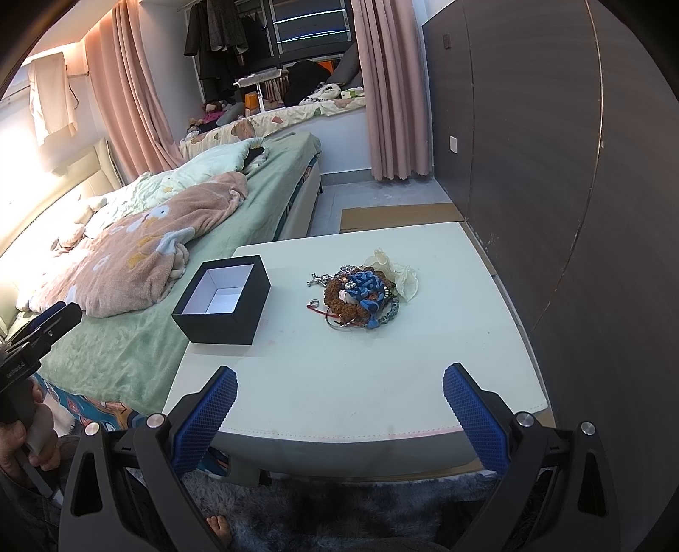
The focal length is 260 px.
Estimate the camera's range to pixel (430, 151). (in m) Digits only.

1.63

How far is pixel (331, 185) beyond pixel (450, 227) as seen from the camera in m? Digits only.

1.44

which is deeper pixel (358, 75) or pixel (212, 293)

pixel (358, 75)

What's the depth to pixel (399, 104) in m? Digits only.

1.30

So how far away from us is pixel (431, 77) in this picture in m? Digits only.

1.18

